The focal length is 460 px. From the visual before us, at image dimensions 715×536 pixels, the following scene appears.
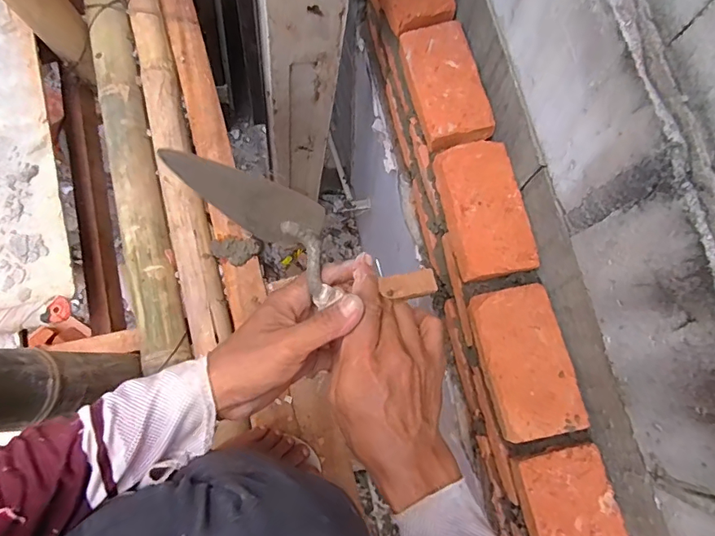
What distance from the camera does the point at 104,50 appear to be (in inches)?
29.69

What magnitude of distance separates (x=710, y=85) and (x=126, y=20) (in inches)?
33.02

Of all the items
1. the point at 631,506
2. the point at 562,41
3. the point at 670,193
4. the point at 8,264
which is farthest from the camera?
the point at 8,264

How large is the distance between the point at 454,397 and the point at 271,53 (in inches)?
27.43

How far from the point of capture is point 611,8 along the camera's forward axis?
1.436 ft

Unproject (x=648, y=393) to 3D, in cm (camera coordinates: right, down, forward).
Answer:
(31.0, 13.3, 50.5)

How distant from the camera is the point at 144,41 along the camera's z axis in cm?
75.7

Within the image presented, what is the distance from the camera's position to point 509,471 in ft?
2.204

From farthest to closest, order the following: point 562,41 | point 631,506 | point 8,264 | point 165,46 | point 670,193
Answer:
1. point 165,46
2. point 8,264
3. point 631,506
4. point 562,41
5. point 670,193

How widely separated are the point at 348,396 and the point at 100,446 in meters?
0.166

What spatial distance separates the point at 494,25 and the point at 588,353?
0.478 meters

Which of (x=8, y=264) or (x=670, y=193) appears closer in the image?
(x=670, y=193)

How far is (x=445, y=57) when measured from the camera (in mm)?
751

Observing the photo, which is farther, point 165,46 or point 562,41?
point 165,46

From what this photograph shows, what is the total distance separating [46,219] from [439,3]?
2.396ft

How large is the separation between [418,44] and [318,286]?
570 millimetres

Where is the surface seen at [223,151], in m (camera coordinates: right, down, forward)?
(-0.219, -0.190, 0.744)

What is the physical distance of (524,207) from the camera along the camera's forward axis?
2.261 ft

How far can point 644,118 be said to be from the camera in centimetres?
42.8

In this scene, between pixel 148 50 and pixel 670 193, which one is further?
pixel 148 50

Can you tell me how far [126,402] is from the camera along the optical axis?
1.019 feet

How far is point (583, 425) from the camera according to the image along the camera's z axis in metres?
0.620

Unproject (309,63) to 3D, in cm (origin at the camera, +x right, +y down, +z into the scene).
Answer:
(-8.7, -36.9, 82.5)
